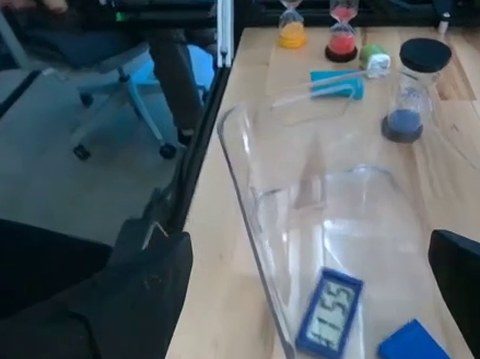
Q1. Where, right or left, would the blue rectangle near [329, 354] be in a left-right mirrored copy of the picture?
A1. Left.

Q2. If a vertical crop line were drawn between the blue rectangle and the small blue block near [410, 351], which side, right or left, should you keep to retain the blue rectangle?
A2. Left.

